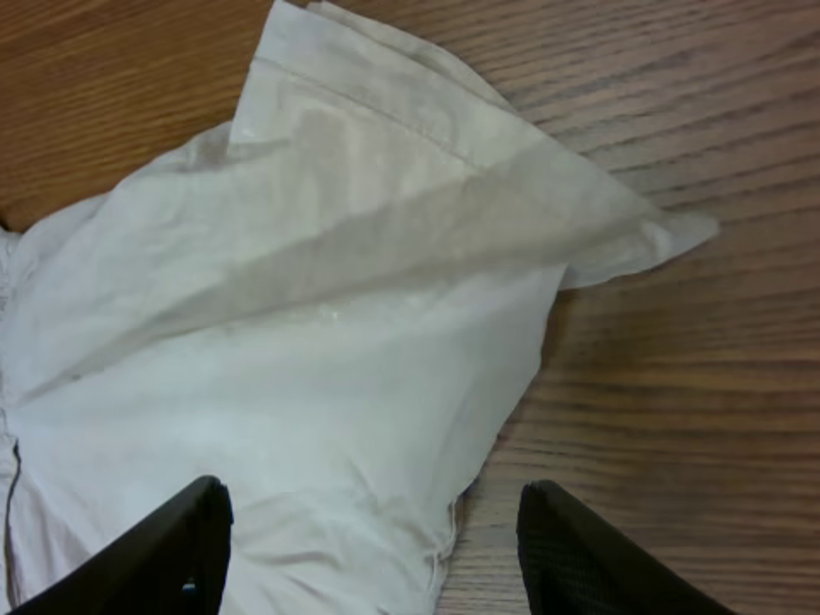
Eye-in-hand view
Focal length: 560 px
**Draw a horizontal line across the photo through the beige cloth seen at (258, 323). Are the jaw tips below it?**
Yes

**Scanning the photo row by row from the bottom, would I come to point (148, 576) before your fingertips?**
Yes

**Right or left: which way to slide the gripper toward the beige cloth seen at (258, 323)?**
Left

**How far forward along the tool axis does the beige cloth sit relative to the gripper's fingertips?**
~17.7 centimetres

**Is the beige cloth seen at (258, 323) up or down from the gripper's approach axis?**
Down

